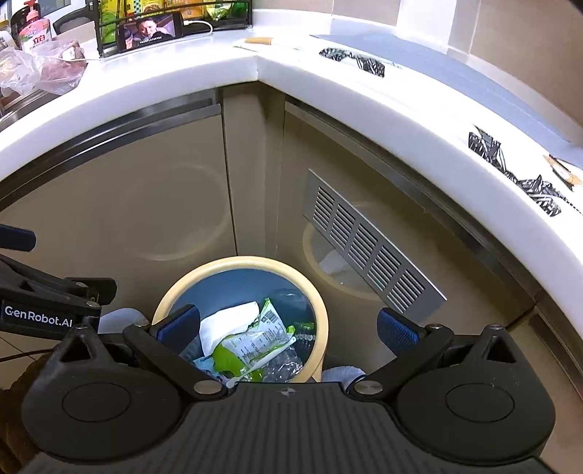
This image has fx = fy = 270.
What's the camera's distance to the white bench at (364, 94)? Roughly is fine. 21 centimeters
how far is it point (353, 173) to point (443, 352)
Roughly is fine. 27 centimeters
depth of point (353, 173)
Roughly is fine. 31 centimeters
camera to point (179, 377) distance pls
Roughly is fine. 6 centimeters
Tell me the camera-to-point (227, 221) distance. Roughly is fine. 48 centimeters
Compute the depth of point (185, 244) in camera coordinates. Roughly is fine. 44 centimeters
